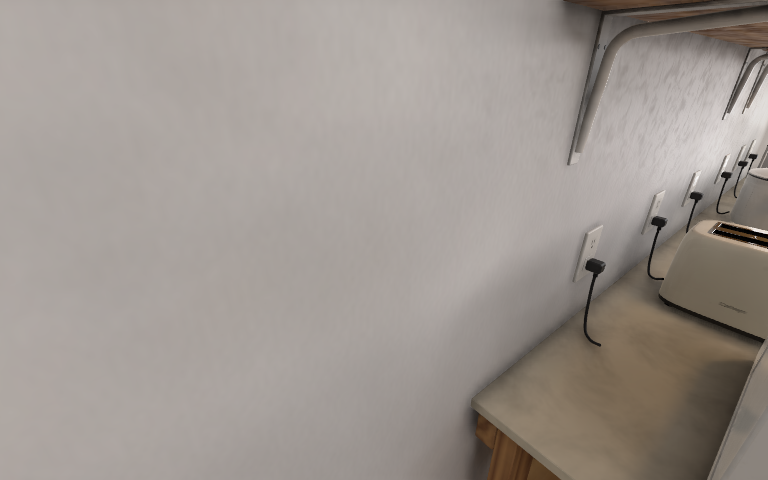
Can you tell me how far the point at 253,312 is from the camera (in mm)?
290

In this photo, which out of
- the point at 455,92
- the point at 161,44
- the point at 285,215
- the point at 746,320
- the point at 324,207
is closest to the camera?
the point at 161,44

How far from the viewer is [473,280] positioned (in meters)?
0.496

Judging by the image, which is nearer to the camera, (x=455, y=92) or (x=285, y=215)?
(x=285, y=215)

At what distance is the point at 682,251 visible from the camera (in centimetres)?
83.2

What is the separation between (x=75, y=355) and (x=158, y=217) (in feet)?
0.315

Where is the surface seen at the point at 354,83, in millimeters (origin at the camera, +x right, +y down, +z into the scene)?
(-22, -119, 279)

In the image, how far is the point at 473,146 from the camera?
398 mm

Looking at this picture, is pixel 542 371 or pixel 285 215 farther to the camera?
pixel 542 371

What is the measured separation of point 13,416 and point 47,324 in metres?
0.059

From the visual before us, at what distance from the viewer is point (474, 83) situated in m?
0.365

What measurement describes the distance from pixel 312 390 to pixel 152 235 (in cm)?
21.9

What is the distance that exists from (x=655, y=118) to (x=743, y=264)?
347 millimetres

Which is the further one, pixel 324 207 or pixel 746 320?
pixel 746 320

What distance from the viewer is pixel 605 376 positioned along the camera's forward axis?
67.2 cm

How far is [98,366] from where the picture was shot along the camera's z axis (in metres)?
0.231

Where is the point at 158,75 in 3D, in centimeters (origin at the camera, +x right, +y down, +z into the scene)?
(-12.3, -9.0, 20.1)

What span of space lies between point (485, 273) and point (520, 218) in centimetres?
9.4

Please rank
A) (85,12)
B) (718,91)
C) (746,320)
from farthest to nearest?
(718,91) > (746,320) > (85,12)

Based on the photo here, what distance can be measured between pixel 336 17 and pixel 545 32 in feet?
0.913

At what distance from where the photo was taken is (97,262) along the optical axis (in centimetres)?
21.2

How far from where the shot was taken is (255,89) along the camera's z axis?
235 millimetres

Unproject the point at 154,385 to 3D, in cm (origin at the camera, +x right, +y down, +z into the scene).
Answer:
(-16.2, 10.3, 25.8)
